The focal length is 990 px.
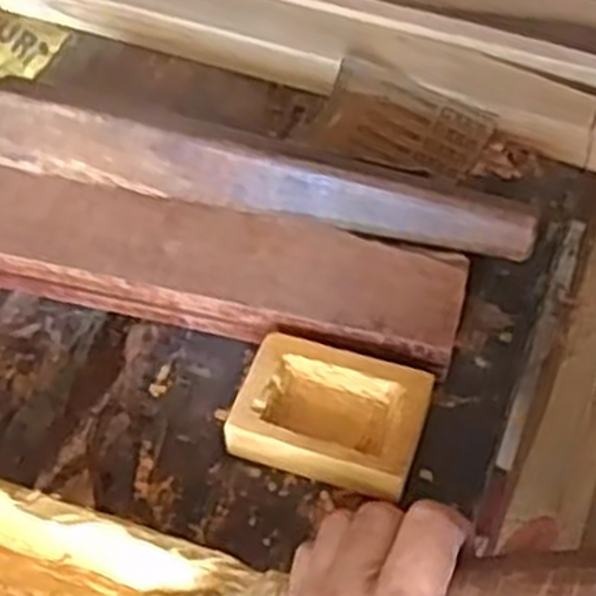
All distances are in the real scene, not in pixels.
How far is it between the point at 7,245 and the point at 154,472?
0.536 feet

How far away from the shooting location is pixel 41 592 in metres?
0.474

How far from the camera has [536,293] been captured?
59.9 centimetres

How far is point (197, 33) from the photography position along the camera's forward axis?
0.714 m

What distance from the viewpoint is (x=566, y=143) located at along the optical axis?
2.130 ft

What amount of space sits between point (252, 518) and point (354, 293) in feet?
0.439

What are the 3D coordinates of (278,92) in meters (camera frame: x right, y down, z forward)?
(-0.014, -0.149, 0.717)

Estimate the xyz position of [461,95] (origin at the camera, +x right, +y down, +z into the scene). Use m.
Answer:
(0.110, -0.135, 0.660)

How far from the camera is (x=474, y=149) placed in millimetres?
658

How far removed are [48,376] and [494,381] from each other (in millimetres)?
253

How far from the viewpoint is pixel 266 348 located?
535 millimetres

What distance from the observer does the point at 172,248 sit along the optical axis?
1.885 ft

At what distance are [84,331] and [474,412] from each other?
0.759 ft

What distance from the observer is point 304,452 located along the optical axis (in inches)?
19.74

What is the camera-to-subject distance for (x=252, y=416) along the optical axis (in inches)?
20.06

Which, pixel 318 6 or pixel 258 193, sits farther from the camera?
pixel 318 6

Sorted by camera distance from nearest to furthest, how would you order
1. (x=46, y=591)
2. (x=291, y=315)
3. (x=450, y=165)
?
1. (x=46, y=591)
2. (x=291, y=315)
3. (x=450, y=165)

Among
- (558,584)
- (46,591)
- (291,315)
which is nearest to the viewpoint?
(558,584)

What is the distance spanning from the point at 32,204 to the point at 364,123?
230 mm

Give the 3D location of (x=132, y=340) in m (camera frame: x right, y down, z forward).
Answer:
(-0.096, 0.025, 0.582)

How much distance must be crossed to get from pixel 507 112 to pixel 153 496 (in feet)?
1.112

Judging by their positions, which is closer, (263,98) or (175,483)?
(175,483)

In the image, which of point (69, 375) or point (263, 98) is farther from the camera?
point (263, 98)
